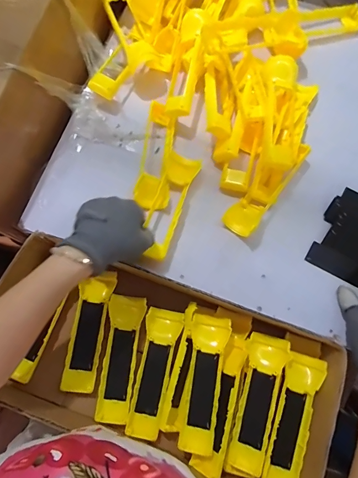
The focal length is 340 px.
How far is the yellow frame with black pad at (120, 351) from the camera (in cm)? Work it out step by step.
Edges: (128, 296), (111, 424)
Real size: about 17.6 cm
Size in pixels = sqrt((128 - 111)^2 + (424 - 296)^2) = 129 px
Depth = focal length * real size / size in pixels = 340 * 17.6 / 129 = 46.4 cm
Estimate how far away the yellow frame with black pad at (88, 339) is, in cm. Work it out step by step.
Edges: (99, 275), (73, 393)
Real size: about 16.8 cm
Size in pixels = sqrt((99 - 73)^2 + (393 - 275)^2) = 121 px
Depth = focal length * real size / size in pixels = 340 * 16.8 / 121 = 47.2 cm
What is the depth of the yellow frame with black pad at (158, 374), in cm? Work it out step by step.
Edges: (167, 310), (140, 439)
Real size: about 17.9 cm
Size in pixels = sqrt((167 - 140)^2 + (439 - 310)^2) = 132 px
Depth = focal length * real size / size in pixels = 340 * 17.9 / 132 = 46.1 cm
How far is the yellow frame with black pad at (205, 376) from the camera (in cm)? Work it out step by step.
Edges: (212, 316), (190, 453)
Real size: about 17.8 cm
Size in pixels = sqrt((212 - 190)^2 + (453 - 316)^2) = 139 px
Depth = focal length * real size / size in pixels = 340 * 17.8 / 139 = 43.5 cm
